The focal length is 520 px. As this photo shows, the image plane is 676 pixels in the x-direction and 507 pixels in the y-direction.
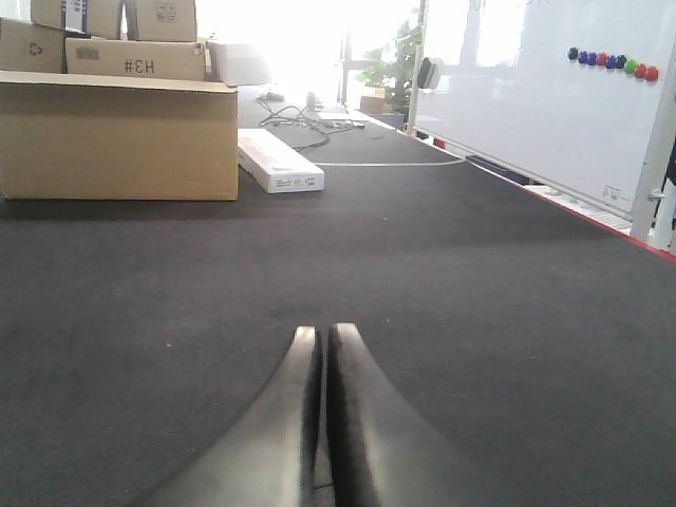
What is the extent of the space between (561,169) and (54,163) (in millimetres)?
1149

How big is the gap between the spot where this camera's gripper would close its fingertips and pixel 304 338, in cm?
1.6

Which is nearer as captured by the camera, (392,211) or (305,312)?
(305,312)

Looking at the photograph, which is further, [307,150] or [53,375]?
[307,150]

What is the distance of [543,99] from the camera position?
1379 mm

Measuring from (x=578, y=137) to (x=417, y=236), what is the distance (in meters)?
0.55

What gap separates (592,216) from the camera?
121.3cm

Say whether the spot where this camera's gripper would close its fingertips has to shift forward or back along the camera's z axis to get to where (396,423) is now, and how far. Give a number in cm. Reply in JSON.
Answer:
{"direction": "back", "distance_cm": 4.2}

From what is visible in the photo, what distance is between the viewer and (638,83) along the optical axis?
109.9cm

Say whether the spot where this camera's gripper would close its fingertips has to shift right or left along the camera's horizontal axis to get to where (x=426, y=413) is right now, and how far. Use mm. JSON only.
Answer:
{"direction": "right", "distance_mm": 97}

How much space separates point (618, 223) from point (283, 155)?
790mm

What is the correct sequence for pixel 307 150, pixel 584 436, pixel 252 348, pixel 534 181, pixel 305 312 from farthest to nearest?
1. pixel 307 150
2. pixel 534 181
3. pixel 305 312
4. pixel 252 348
5. pixel 584 436

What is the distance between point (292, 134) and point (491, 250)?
110.8 centimetres

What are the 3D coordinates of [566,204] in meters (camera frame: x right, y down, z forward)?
(0.588, -0.063, 1.300)

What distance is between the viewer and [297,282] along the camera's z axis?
780mm

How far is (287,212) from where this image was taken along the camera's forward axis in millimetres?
1078

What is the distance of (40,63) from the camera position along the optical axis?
1056 millimetres

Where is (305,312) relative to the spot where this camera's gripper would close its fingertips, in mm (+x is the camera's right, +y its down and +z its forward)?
(-30, 80, 577)

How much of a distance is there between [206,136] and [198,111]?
0.05 metres

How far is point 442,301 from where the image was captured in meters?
0.75

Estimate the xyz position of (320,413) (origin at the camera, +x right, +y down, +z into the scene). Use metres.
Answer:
(-0.001, 0.032, 0.090)

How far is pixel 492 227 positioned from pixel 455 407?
60.7 centimetres

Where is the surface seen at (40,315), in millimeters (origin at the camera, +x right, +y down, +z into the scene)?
(-356, 106, 651)

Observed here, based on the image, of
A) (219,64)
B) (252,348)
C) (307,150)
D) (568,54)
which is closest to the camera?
(252,348)

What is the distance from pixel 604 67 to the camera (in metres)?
1.19

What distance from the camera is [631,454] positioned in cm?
49.0

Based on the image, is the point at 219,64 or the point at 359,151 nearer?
the point at 219,64
